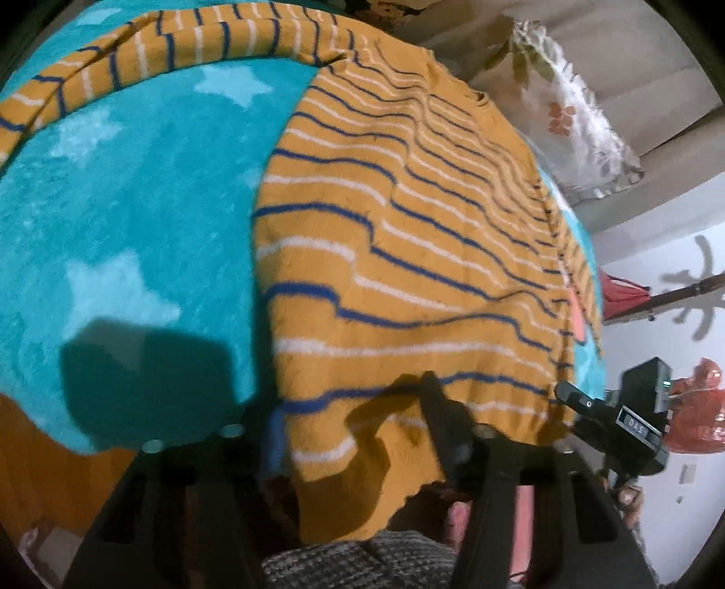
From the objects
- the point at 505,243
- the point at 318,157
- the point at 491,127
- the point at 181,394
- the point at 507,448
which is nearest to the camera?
the point at 507,448

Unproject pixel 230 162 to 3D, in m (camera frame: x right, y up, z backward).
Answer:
(-0.071, 0.077, -0.128)

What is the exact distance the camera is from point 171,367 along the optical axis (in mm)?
96

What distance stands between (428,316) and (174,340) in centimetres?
13.7

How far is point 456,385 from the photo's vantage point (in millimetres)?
159

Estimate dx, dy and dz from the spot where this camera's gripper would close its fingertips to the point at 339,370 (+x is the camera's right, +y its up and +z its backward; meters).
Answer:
(-0.009, 0.005, 0.010)

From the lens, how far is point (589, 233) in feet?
2.039

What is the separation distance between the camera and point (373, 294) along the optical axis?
0.481 ft

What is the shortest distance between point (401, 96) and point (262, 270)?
20.9 cm

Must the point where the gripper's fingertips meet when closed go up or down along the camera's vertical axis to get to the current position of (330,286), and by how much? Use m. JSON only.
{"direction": "up", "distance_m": 0.042}

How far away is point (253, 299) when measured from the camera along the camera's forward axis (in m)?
0.123

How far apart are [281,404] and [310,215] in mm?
82

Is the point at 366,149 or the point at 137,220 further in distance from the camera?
the point at 366,149

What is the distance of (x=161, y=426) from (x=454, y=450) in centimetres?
11.4

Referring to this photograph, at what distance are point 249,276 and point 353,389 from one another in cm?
7.1

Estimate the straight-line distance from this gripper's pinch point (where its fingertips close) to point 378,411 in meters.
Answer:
0.019

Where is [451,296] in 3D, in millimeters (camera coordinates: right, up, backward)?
(61, 4, -178)

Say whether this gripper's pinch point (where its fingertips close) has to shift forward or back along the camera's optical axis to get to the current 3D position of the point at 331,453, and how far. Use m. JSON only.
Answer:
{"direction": "back", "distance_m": 0.035}

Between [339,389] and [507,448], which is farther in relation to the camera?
[339,389]

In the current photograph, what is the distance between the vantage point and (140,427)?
0.082 m

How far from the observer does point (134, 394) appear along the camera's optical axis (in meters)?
0.084

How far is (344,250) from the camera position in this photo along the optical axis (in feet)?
0.402

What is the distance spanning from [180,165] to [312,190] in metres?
0.076

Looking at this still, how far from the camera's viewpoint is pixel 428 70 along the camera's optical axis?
262 millimetres

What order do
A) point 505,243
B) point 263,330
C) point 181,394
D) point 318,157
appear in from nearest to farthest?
point 181,394
point 263,330
point 318,157
point 505,243

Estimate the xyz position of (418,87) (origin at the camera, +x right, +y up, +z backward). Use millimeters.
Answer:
(60, 218, -216)

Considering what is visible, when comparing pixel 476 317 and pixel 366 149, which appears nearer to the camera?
pixel 366 149
